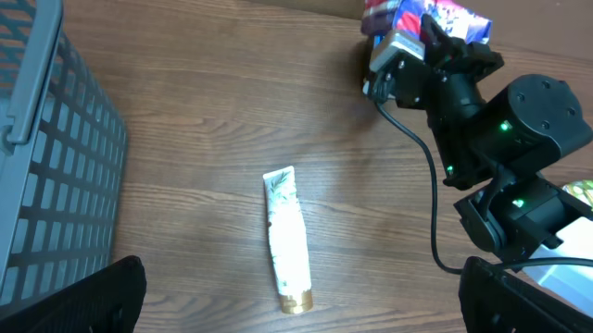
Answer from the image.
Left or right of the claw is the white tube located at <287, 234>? Going by the photo, left.
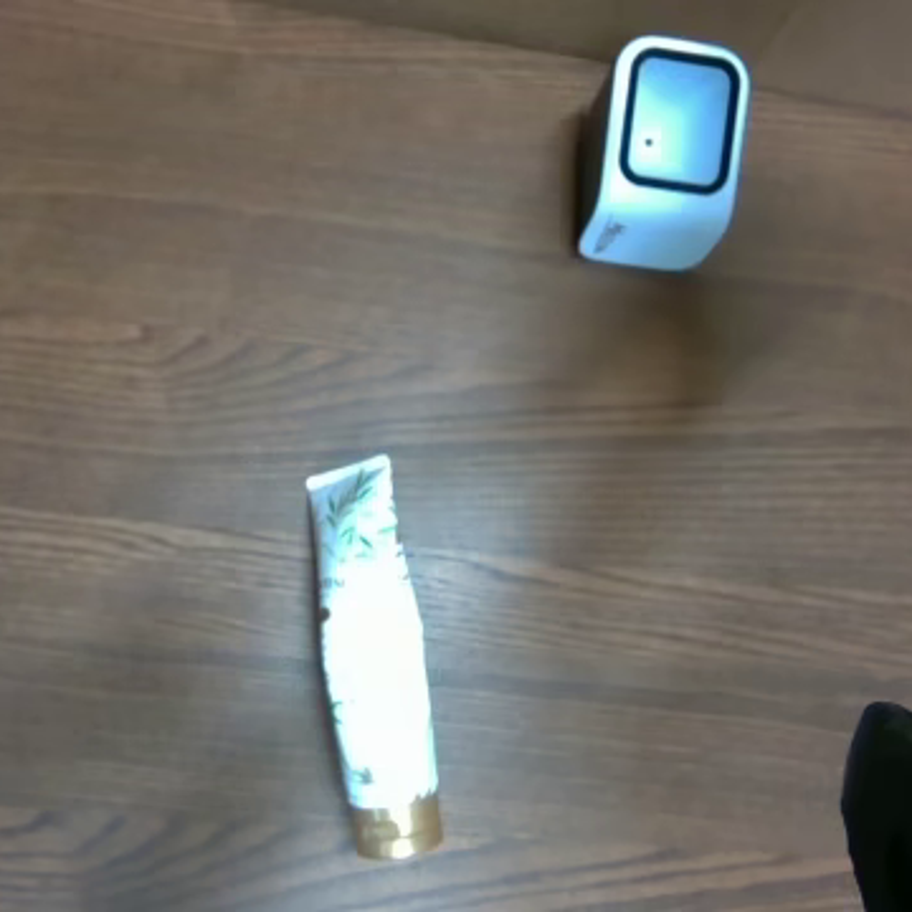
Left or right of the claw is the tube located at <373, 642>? Going by the photo, left.
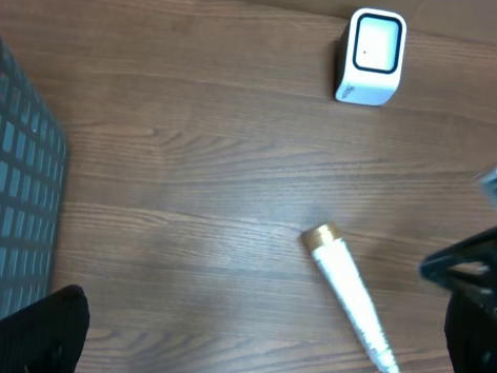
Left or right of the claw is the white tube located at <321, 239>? Going by the photo, right.
